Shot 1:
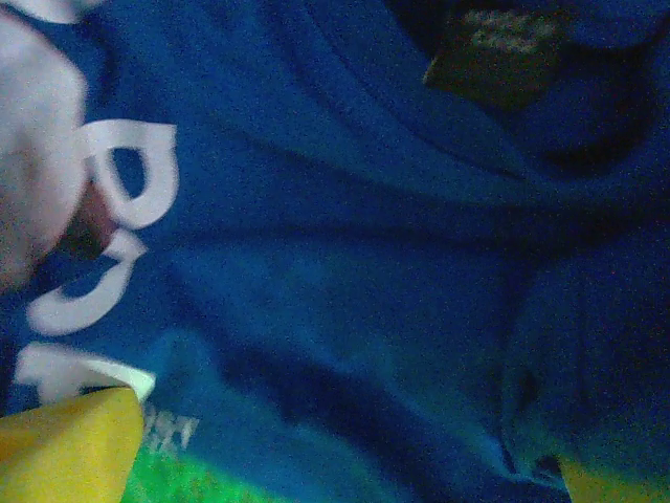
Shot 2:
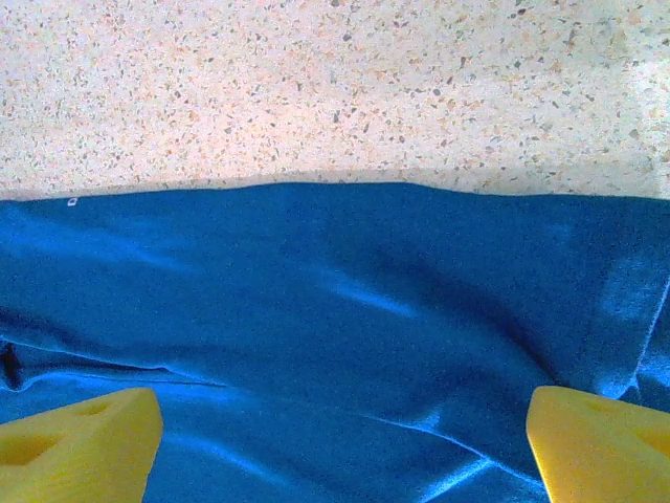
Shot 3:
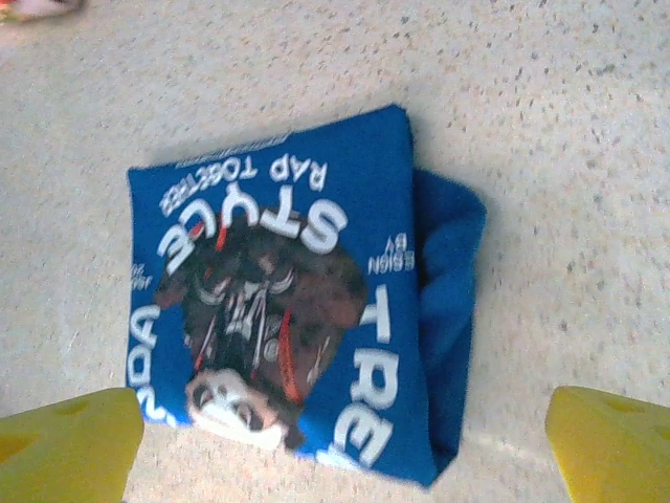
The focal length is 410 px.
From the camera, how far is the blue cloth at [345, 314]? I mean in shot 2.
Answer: ~20.0 centimeters
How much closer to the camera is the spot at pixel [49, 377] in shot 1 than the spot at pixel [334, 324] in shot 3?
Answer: 14.1 centimeters
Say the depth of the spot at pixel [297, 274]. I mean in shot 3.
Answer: ~24.9 centimeters
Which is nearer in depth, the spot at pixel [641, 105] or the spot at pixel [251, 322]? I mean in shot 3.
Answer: The spot at pixel [641, 105]
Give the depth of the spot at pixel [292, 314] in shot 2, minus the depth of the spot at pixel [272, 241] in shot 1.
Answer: 10.9 centimeters
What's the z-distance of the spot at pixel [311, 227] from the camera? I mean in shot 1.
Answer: ~10.1 centimeters
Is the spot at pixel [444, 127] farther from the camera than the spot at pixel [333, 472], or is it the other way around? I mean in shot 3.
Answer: The spot at pixel [333, 472]
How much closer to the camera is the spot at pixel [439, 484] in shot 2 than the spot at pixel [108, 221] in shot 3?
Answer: 19.3 centimeters
